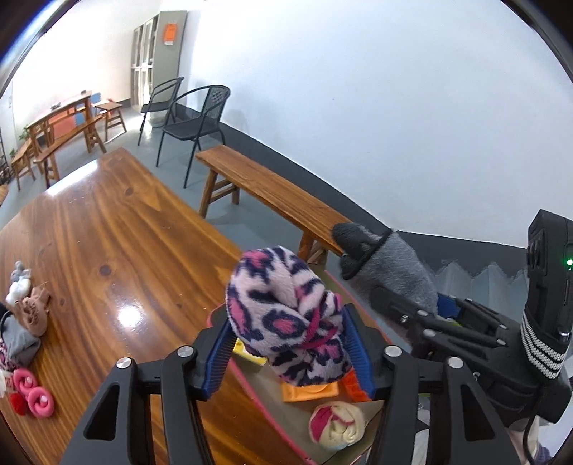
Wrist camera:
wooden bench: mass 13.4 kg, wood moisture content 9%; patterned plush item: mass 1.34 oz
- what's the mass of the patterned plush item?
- 1.34 oz
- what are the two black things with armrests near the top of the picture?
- chairs
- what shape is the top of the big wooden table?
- the tabletop looks long and rectangular.
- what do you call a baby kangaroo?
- a joey
- Order pixel (336, 206) and the container at (250, 390) by distance to the camera: which is closest?
- The container at (250, 390).
- what is distance of pixel (133, 293) to the camera
- Approximately 27.4 centimeters.
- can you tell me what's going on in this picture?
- a black gripper is holding a pink and dark patterned plush item above a bin of colorful things, next to a shiny wooden table with more small items on it.
